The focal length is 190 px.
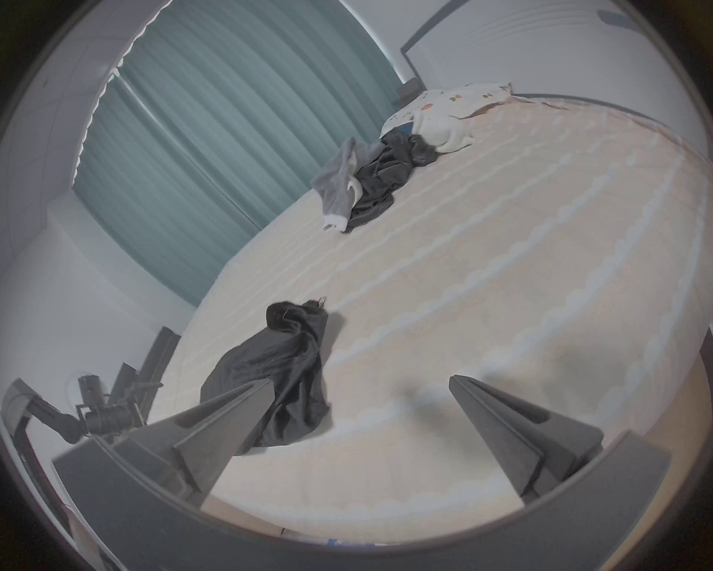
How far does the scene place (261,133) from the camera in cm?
114.5

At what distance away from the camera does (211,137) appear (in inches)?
41.89

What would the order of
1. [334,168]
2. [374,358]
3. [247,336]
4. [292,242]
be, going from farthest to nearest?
[292,242] > [334,168] > [247,336] > [374,358]

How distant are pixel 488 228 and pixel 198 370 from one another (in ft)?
2.455

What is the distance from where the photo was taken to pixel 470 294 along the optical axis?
16.4 centimetres

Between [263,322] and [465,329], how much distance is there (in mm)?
363

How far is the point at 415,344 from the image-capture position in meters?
0.168

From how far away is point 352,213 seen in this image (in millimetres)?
381

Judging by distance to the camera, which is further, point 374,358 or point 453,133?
point 453,133

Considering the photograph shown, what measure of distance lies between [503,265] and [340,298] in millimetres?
204

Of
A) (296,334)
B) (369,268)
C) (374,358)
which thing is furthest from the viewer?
(369,268)

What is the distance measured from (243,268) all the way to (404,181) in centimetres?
81.5

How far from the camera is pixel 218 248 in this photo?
172.5 centimetres

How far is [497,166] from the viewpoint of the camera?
24.9cm

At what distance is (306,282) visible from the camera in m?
0.364

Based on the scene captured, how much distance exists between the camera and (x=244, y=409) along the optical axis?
6.4 centimetres

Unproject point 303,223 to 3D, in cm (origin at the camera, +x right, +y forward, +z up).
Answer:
(-19.6, 67.9, 22.9)

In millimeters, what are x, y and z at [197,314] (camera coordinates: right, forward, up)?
(-978, 976, -175)

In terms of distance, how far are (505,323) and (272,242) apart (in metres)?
0.850

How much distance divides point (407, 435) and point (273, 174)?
1.776m

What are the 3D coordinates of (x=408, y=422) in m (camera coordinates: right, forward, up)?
(0.041, 0.128, -0.105)

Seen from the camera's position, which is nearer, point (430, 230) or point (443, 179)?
point (430, 230)

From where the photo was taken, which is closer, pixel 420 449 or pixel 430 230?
pixel 420 449
